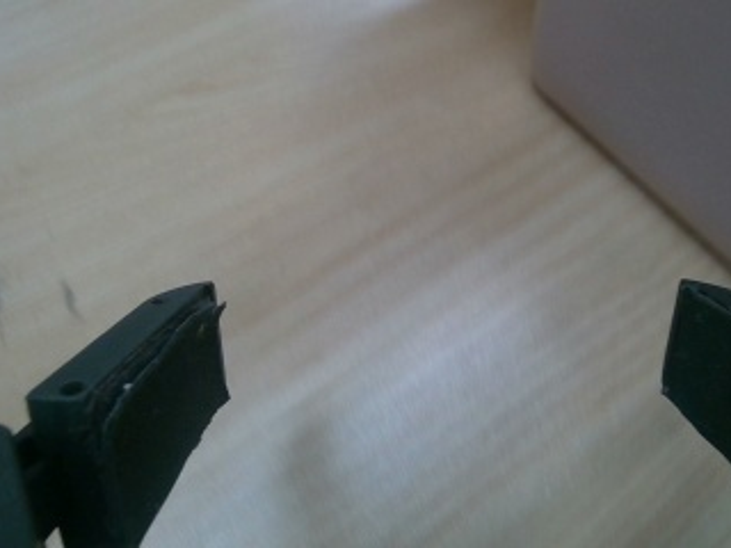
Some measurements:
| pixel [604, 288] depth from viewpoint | 0.144 m |
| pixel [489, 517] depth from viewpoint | 0.120 m |
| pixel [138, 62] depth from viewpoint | 0.211 m |
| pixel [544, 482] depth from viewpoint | 0.122 m |
